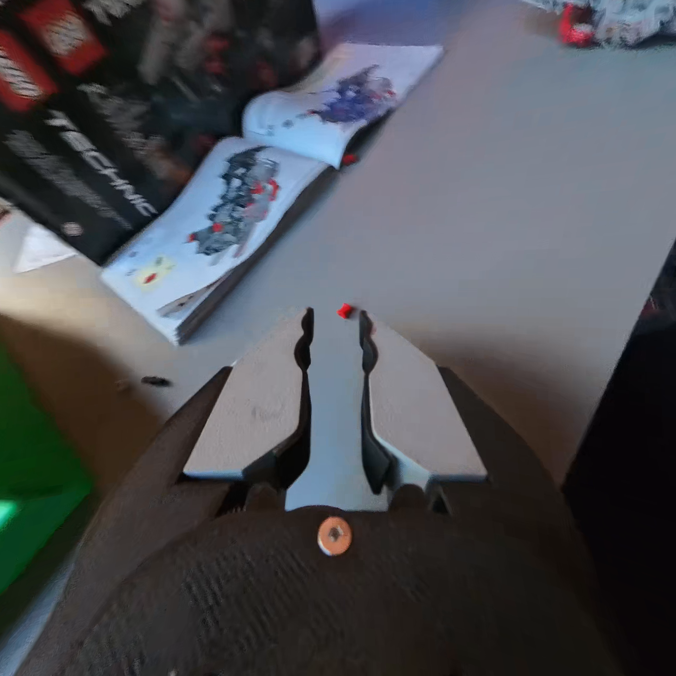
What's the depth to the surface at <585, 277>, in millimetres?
Roughly 169 millimetres from the viewpoint.
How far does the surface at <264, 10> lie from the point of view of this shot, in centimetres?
Maybe 26.8 centimetres.
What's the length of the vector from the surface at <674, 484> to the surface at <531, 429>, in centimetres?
Estimated: 6.2 centimetres.
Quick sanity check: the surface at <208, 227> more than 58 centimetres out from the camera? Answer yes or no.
No.
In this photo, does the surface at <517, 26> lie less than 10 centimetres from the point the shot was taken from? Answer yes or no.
No.
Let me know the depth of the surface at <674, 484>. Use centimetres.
The camera is 13.1 centimetres from the surface at <674, 484>.
